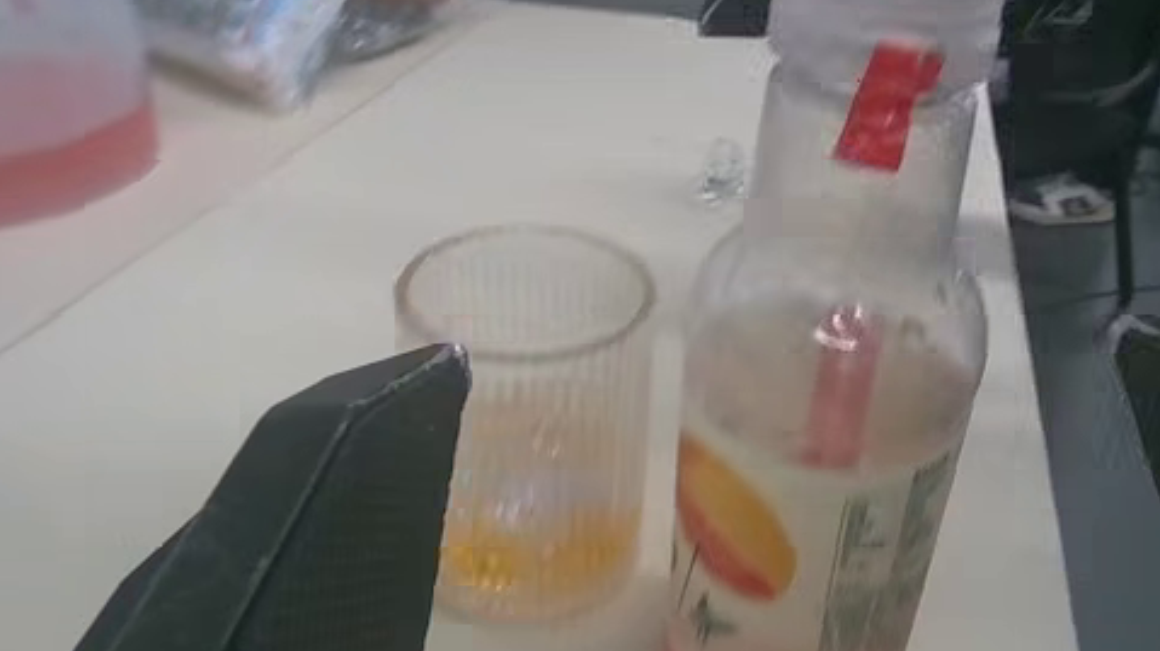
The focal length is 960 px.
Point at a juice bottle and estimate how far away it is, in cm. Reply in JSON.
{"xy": [836, 323], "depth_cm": 18.3}
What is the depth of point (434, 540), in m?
0.09
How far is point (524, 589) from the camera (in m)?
0.27
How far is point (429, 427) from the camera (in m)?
0.09
